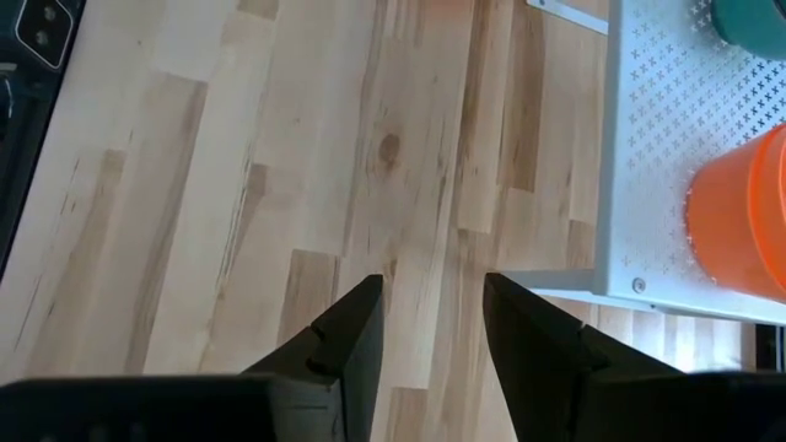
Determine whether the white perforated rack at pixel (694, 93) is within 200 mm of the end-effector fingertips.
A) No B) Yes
A
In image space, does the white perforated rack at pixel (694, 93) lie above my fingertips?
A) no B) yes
B
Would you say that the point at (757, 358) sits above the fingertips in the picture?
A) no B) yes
A
